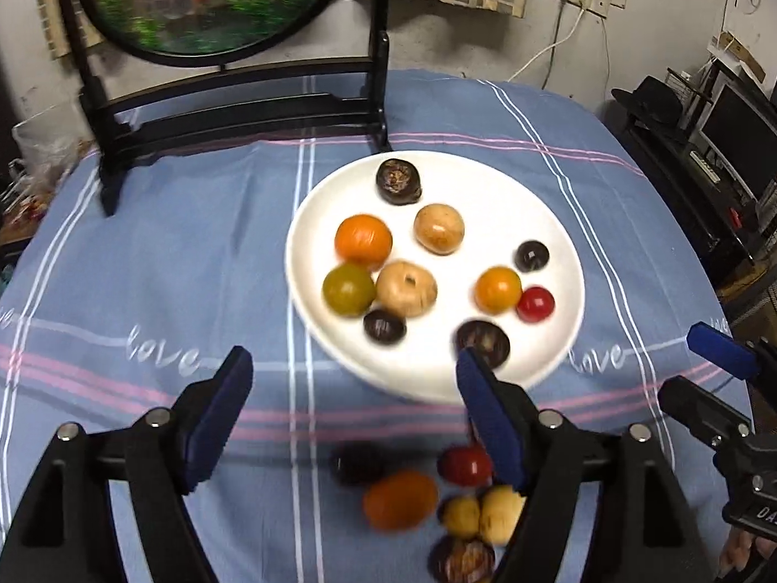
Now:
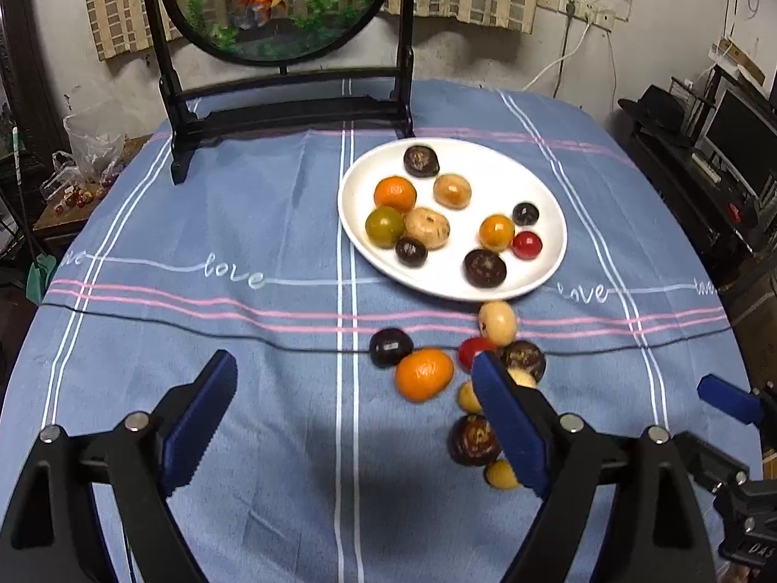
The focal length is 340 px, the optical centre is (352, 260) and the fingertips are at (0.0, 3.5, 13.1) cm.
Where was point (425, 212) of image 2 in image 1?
[403, 268]
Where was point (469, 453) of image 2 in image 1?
[453, 580]
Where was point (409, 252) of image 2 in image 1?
[382, 333]
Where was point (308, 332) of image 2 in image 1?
[253, 438]
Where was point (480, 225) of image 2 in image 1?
[476, 279]
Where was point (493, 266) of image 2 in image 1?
[494, 344]
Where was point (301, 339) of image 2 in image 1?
[246, 447]
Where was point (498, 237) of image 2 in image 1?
[501, 300]
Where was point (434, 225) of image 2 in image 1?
[415, 290]
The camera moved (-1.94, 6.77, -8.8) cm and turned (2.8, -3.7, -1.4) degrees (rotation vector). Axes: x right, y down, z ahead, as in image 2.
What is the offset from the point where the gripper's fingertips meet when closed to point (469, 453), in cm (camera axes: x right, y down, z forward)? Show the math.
Match in image 1: (453, 580)
Lens distortion: too large to triangulate
Depth by eye ≈ 20.5 cm
Right of the camera ≈ 8.4 cm
Down from the camera ≈ 13.9 cm
From the fingertips = (right, down, depth) − fingertips = (8.4, 13.9, 20.5) − (0.0, 3.5, 13.1) = (8.4, 10.4, 7.4) cm
Between the fingers? no
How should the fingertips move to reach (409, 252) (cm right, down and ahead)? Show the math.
Match in image 1: (382, 333)
Lens distortion: small
Without the rotation = (382, 333) rotated by (-2.8, 3.7, 1.4) degrees = (403, 352)
Disparity in y = 352 − 252 = 100 px
Pixels from centre = 352 − 260 = 92 px
Depth = (focal length × move down − pixels from centre × move ahead) / disparity = (340 × 6.77 − 92 × (-8.8)) / 100 = (2301.8 − (-809.6)) / 100 = 3111.4 / 100 = 31.1 cm
Right of the camera = (x − centre x) × depth / focal length = (409 − 352) × 31.1 / 340 = 5.2 cm
Down from the camera = (y − centre y) × depth / focal length = (252 − 260) × 31.1 / 340 = -0.7 cm
From the fingertips = (right, down, depth) − fingertips = (5.2, -0.7, 31.1) − (0.0, 3.5, 13.1) = (5.2, -4.2, 18.0) cm
Between the fingers? no
